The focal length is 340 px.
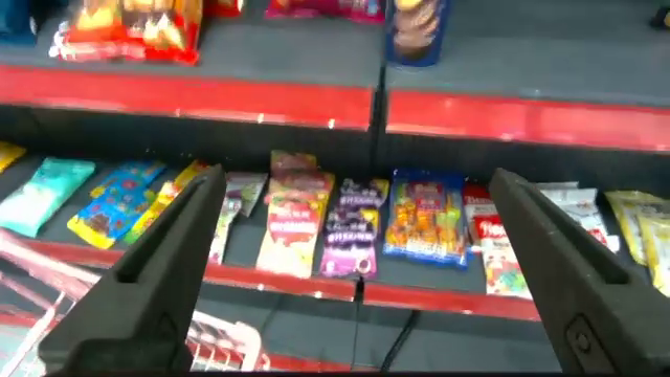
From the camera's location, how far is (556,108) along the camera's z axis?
0.33m

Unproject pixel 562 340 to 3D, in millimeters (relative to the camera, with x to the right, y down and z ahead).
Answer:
(58, 37, 87)

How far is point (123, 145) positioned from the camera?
33.61 inches

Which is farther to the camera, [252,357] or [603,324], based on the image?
[252,357]

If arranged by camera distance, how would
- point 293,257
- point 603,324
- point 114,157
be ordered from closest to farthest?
point 603,324 < point 293,257 < point 114,157

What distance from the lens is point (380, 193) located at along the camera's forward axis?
0.76 m

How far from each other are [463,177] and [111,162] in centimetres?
86.9

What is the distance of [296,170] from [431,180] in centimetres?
31.3

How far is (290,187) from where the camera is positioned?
761 mm

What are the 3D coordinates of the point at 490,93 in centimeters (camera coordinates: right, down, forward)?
(15.1, -9.9, 33.0)

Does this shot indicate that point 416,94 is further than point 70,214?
No

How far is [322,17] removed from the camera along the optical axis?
0.48m

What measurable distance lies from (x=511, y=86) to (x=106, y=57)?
451 millimetres

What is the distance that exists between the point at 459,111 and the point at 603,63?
0.612 ft

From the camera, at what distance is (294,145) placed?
793mm

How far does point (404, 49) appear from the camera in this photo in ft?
1.18

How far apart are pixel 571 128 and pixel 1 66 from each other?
2.082 feet

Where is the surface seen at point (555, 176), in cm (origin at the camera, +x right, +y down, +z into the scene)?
(50.7, -4.3, 78.3)

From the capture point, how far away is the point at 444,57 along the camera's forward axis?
1.258 ft

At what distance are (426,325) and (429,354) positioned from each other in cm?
7.6

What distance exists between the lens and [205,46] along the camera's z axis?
41.5cm

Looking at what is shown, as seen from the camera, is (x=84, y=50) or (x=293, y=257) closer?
(x=84, y=50)

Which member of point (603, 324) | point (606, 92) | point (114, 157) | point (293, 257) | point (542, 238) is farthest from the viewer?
point (114, 157)
